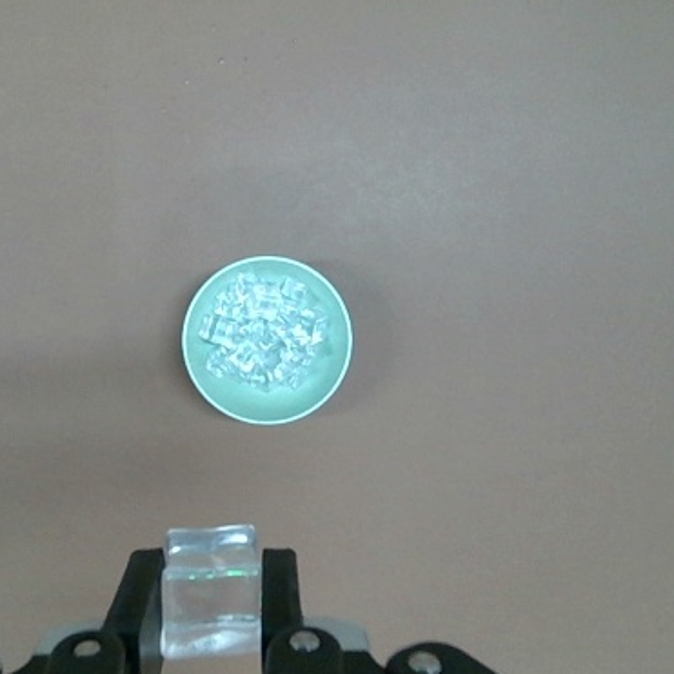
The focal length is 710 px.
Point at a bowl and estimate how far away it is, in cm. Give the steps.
Position in the image: (318, 393)
Opposite edges: (182, 340), (353, 340)
Apparent span = 353 - 182 = 171 px
Real span ≈ 13.8 cm
Distance = focal length * real span / apparent span = 710 * 13.8 / 171 = 57.3 cm
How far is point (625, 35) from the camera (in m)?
0.583
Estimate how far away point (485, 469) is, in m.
0.624
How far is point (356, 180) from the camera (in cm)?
59.6
